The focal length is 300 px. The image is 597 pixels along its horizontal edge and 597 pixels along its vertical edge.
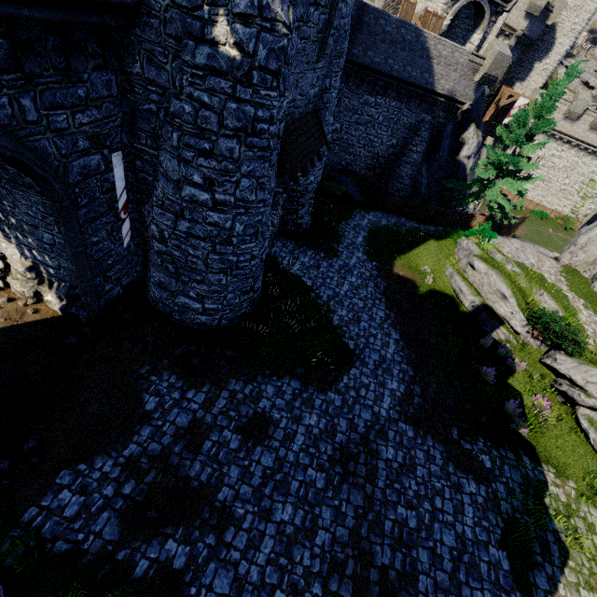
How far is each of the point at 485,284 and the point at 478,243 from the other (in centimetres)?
399

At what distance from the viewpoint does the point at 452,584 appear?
25.3 ft

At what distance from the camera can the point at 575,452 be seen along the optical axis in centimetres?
1149

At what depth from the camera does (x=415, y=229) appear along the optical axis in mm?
21859

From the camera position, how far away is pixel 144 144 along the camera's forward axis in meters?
8.60

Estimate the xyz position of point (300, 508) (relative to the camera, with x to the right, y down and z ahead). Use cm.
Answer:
(6, 578, 820)

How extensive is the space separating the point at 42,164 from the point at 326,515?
10.9 m

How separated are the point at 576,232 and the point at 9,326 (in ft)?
176

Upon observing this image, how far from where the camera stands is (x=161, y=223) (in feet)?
30.3

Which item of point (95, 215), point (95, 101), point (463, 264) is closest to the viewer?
point (95, 101)

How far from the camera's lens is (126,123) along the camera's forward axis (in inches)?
325

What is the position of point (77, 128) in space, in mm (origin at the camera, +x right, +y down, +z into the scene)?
(-5176, -3994, 7004)

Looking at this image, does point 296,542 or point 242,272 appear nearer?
point 296,542

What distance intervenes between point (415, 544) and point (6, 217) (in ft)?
48.1

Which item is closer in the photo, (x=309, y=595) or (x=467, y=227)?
(x=309, y=595)

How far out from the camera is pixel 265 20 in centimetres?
625

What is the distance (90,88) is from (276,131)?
438 cm

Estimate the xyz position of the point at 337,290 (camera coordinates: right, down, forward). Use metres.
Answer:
(1.97, -0.40, 15.17)

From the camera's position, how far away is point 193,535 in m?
7.21

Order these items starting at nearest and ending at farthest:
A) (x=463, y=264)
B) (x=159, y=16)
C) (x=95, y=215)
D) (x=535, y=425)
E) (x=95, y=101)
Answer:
(x=159, y=16), (x=95, y=101), (x=95, y=215), (x=535, y=425), (x=463, y=264)

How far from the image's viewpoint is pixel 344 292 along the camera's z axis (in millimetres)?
15219

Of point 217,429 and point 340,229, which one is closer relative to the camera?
point 217,429

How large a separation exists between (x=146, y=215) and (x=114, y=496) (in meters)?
8.00
